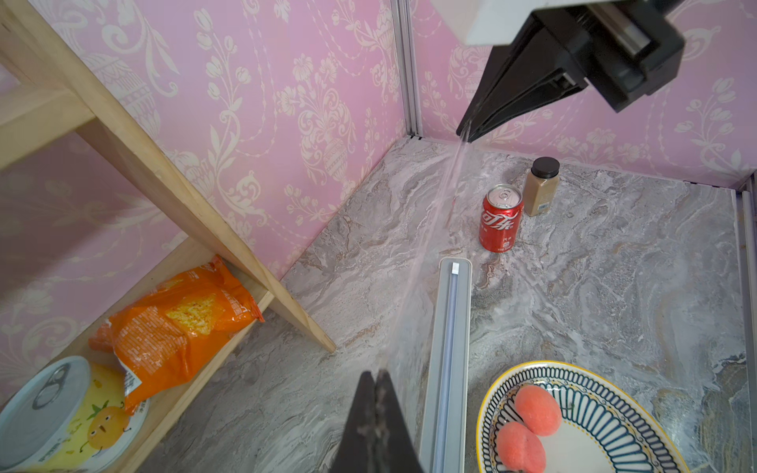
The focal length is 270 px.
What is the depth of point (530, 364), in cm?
36.3
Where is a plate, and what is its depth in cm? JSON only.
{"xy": [608, 437], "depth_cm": 31.9}
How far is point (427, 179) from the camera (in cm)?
68.8
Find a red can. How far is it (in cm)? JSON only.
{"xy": [503, 201], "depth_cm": 43.8}
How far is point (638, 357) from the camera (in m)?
0.367
